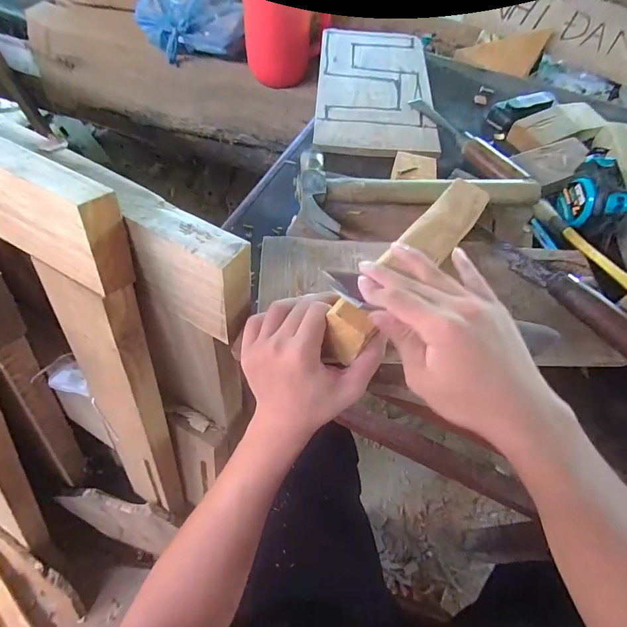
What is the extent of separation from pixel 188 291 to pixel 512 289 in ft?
1.036

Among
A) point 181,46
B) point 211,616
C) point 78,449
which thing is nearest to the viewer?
point 211,616

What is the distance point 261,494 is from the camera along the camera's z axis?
1.060 ft

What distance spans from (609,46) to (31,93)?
1.647 metres

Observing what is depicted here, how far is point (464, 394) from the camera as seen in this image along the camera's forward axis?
0.801ft

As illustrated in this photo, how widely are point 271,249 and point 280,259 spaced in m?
0.016

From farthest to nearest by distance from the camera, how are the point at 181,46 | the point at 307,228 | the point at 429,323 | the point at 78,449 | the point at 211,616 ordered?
the point at 181,46 > the point at 78,449 > the point at 307,228 > the point at 211,616 > the point at 429,323

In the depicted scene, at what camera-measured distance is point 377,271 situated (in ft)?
0.971

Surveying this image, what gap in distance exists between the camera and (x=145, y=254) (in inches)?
13.55

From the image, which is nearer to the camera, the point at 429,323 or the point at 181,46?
the point at 429,323

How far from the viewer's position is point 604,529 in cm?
25.6

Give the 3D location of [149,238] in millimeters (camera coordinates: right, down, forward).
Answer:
(-135, -62, 317)

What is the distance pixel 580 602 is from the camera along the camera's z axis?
27.2cm

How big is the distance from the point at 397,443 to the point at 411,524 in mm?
516

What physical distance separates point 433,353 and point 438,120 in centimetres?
43.6

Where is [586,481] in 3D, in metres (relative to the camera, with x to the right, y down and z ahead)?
(0.183, 0.113, 0.257)

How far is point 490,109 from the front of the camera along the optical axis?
587 mm

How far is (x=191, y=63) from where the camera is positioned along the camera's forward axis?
94.1cm

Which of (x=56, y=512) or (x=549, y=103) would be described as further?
(x=56, y=512)

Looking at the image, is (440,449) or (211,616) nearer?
(211,616)

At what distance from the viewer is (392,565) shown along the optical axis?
90.3 centimetres

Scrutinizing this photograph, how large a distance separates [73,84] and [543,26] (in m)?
1.200

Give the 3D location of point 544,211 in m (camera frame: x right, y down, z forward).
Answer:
(0.269, -0.119, 0.446)
